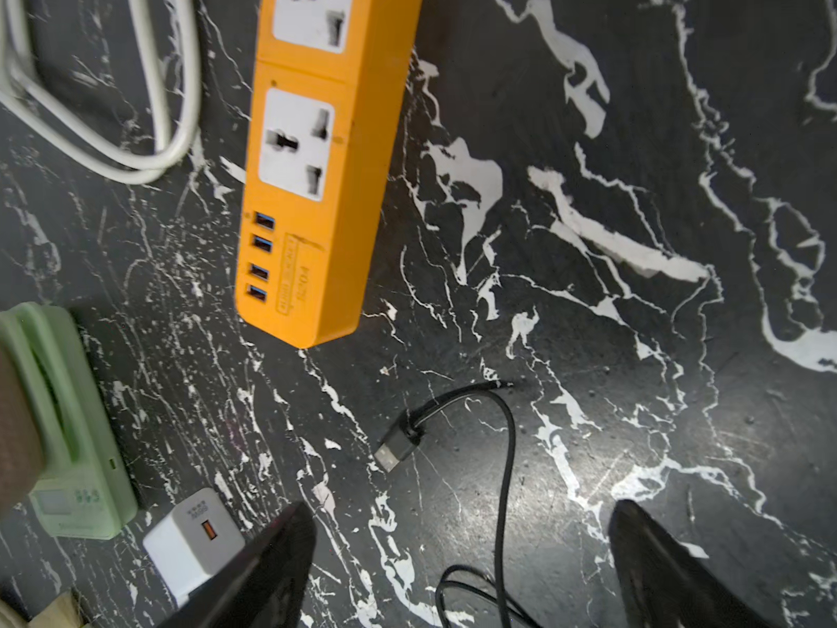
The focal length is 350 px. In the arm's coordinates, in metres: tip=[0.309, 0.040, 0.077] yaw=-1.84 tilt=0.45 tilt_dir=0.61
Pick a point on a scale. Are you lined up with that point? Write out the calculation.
Scale: at (83, 500)
Spot straight below the gripper: (515, 420)
Error right in the picture ≈ -0.348 m
Error up in the picture ≈ -0.122 m
Picture right, in the arm's axes = (cos(yaw), sin(yaw)) = (cos(-1.84), sin(-1.84)) = (-0.266, -0.964)
Picture up, in the arm's axes = (-sin(yaw), cos(yaw)) = (0.964, -0.266)
Move = error right * picture right + error up * picture up = -0.348 * (-0.266, -0.964) + (-0.122) * (0.964, -0.266) = (-0.025, 0.368) m
Target = tip + move = (0.309, 0.040) + (-0.025, 0.368) = (0.284, 0.408) m
Distance to move = sqrt((-0.025)^2 + 0.368^2) = 0.369 m
Lined up (within 0.02 m)? 0.369 >= 0.02, so no
